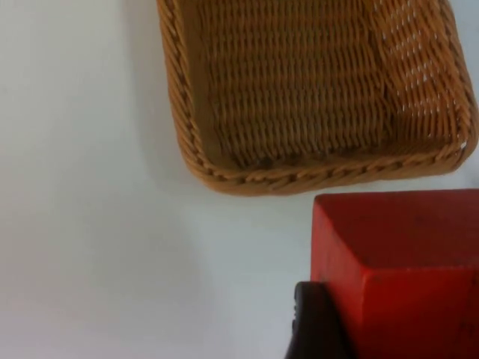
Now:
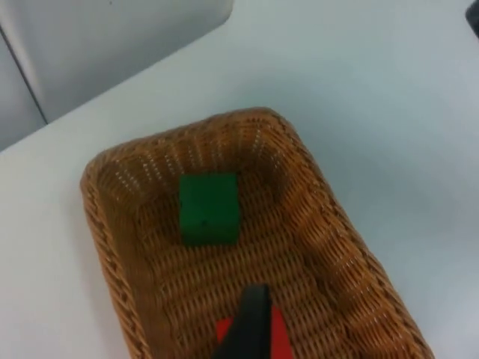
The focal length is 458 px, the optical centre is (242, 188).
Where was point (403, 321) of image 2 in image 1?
[459, 75]
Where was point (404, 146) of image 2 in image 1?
out of view
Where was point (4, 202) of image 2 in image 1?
out of view
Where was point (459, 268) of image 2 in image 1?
out of view
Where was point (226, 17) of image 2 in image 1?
out of view
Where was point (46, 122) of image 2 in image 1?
out of view
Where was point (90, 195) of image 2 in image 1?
out of view
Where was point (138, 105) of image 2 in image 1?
out of view
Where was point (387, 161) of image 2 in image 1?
out of view
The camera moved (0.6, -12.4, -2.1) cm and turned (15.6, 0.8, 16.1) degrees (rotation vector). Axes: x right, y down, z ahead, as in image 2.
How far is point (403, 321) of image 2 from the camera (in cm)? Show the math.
In image 1: (459, 75)
Lens distortion: small
Corrected for the turn = (459, 75) rotated by (-15.6, -0.8, -16.1) degrees = (421, 149)
Shift in y = 149 - 321 = -172 px
Pixels from centre = 149 - 188 = -39 px
Depth = (focal length * move down - pixels from centre * move ahead) / shift = (458 * (-12.4) - (-39) * (-2.1)) / (-172) = (-5679.2 - 81.9) / (-172) = -5761.1 / (-172) = 33.5 cm
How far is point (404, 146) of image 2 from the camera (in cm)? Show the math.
In image 1: out of view, so can't triangulate
Depth by eye ≈ 50.3 cm
